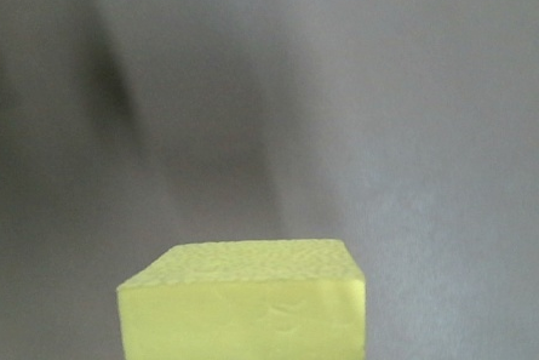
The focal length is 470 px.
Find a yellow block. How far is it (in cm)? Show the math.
Location: (245, 331)
Opposite edges: (126, 358), (363, 358)
Size in pixels = 363 - 126 = 237 px
Actual size ~ 5.5 cm
Distance = focal length * actual size / size in pixels = 470 * 5.5 / 237 = 10.9 cm
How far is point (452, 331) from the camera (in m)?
0.301
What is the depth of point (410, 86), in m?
0.287
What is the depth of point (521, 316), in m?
0.298
